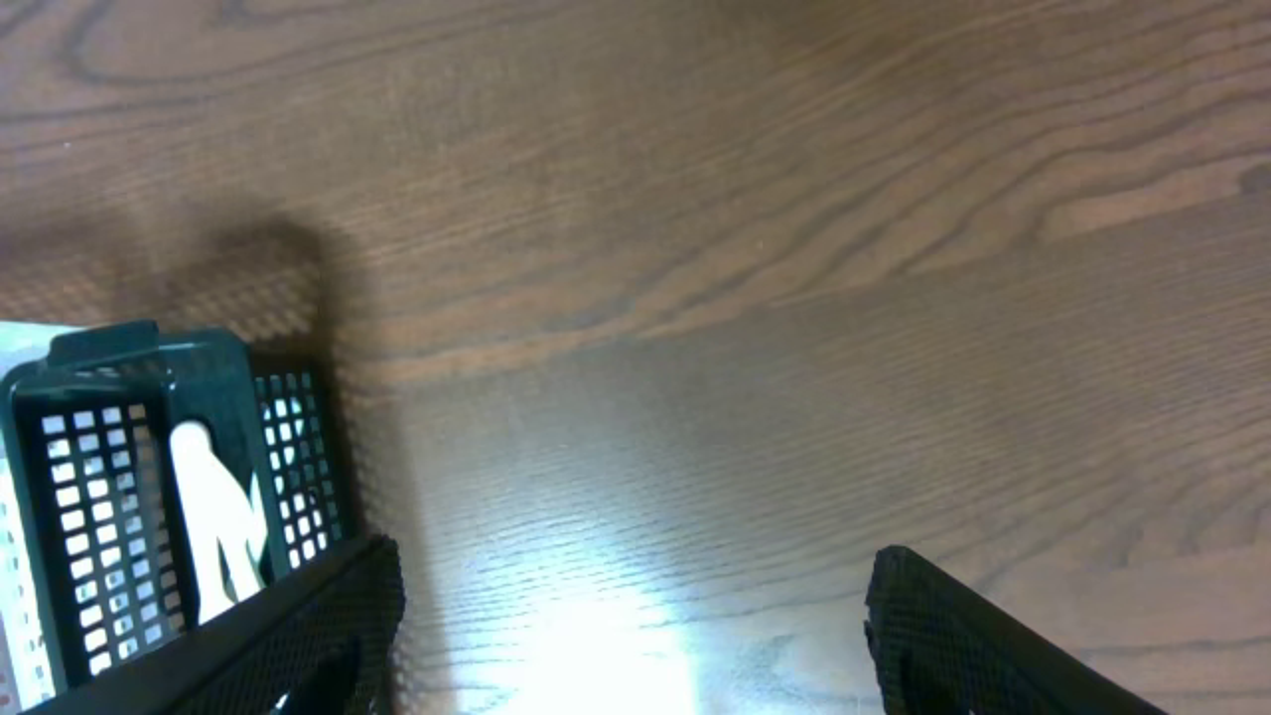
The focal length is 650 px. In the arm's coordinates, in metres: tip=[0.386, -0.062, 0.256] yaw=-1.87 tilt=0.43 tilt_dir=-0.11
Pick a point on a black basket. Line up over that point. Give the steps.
Black basket: pixel (116, 572)
Going straight down, the gripper lands at: (672, 414)
Offset right in the image ≈ -0.298 m
Offset up in the image ≈ -0.087 m
Image right, in the arm's axes = (cos(yaw), sin(yaw)) = (cos(-1.87), sin(-1.87)) = (-0.295, -0.956)
Image up, in the arm's axes = (-sin(yaw), cos(yaw)) = (0.956, -0.295)
Move = offset right × image right + offset up × image up = -0.298 × (-0.295, -0.956) + (-0.087) × (0.956, -0.295) = (0.005, 0.311) m
Goal = tip + move = (0.386, -0.062) + (0.005, 0.311) = (0.391, 0.249) m
Distance to move = √(0.005² + 0.311²) = 0.311 m
Lined up before the move (within 0.02 m)? 0.311 ≥ 0.02, so no
